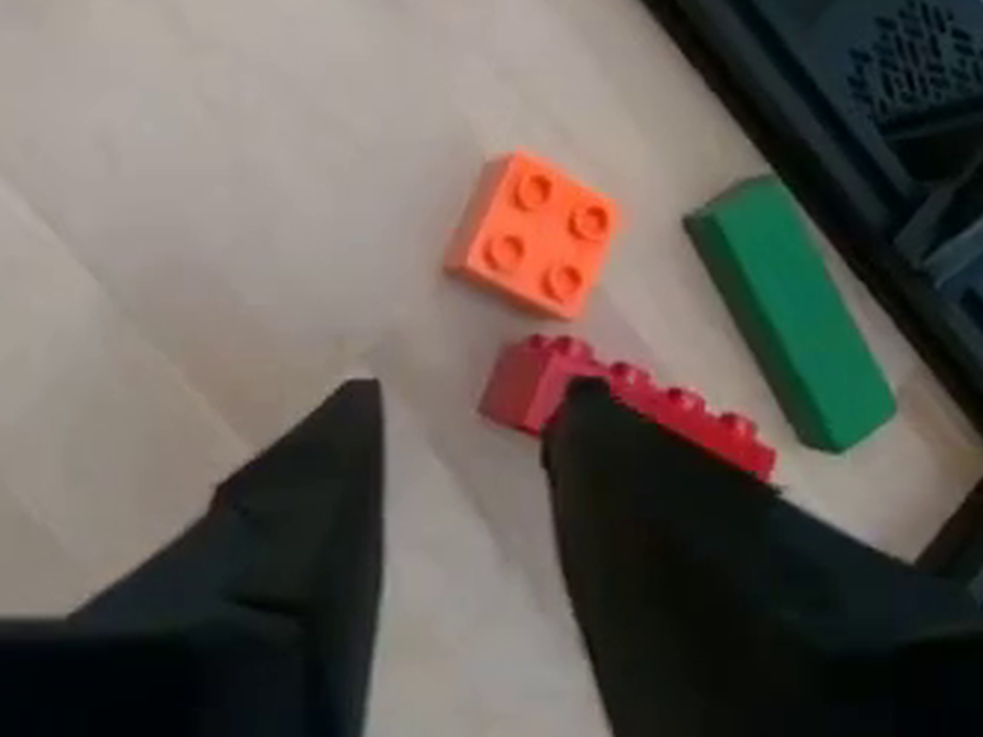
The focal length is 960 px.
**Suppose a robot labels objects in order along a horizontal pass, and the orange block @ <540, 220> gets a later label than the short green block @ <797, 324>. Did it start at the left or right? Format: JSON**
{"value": "right"}

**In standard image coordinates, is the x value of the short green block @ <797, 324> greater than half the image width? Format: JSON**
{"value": "yes"}

